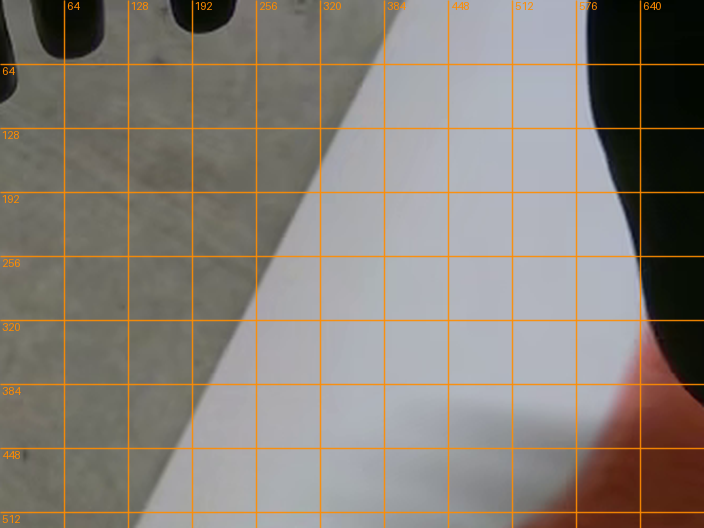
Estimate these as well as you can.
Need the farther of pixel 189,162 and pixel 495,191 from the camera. pixel 189,162
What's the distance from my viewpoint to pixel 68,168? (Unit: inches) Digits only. 23.5
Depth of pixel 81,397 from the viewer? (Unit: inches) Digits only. 23.1
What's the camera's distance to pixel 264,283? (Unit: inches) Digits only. 25.8
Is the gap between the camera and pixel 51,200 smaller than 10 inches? No
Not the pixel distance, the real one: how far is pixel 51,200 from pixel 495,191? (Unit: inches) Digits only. 12.9
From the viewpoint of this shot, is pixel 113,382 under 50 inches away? Yes
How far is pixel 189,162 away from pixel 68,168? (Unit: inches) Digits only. 3.7
